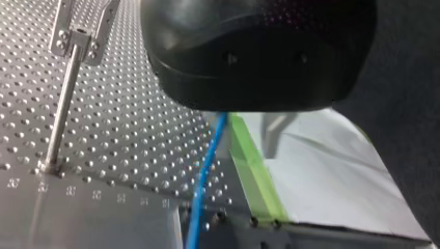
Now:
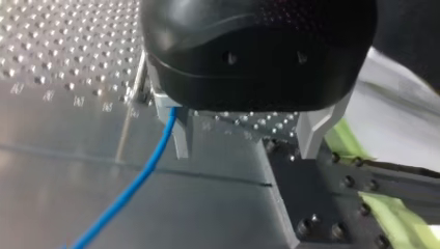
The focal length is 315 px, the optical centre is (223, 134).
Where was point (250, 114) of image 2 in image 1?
[173, 179]
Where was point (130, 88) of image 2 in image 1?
[41, 161]
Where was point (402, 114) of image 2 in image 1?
[330, 167]
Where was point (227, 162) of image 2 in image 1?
[137, 237]
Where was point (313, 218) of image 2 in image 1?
out of view
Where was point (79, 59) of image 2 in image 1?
out of view
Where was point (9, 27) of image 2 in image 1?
out of view
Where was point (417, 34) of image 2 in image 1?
[352, 87]
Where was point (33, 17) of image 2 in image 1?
out of view
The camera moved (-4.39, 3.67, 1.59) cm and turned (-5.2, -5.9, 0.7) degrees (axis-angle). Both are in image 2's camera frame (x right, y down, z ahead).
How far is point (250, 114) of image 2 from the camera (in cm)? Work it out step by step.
Match in image 1: (173, 179)
Lens distortion: small
Without the rotation = (173, 179) rotated by (5.2, 5.9, -0.7) degrees = (207, 150)
Parallax in x = 207 − 250 = -43 px
Pixels from centre = 207 − 223 = -16 px
Depth = (focal length × move right − pixels from centre × move ahead) / parallax = (315 × (-4.39) − (-16) × 1.59) / (-43) = (-1382.85 − (-25.44)) / (-43) = -1357.41 / (-43) = 31.6 cm
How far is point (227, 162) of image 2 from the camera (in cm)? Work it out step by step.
Match in image 1: (137, 237)
Lens distortion: small
Without the rotation = (137, 237) rotated by (5.2, 5.9, -0.7) degrees = (174, 205)
Parallax in x = 174 − 227 = -53 px
Pixels from centre = 174 − 223 = -49 px
Depth = (focal length × move right − pixels from centre × move ahead) / parallax = (315 × (-4.39) − (-49) × 1.59) / (-53) = (-1382.85 − (-77.91)) / (-53) = -1304.94 / (-53) = 24.6 cm
